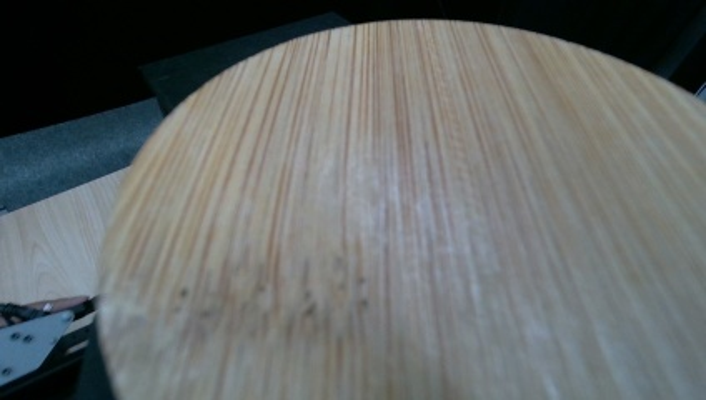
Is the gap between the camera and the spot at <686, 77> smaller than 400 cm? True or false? true
